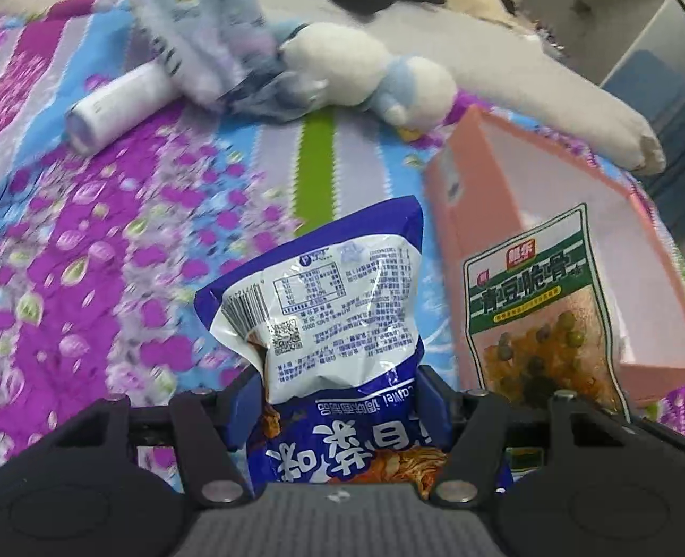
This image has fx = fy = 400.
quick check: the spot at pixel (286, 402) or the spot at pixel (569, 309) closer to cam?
spot at pixel (286, 402)
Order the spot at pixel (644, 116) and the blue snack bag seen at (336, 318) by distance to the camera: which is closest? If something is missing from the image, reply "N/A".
blue snack bag seen at (336, 318)
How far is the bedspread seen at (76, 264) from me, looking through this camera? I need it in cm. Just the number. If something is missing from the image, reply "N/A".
26.0
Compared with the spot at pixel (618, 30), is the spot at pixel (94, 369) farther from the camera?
no
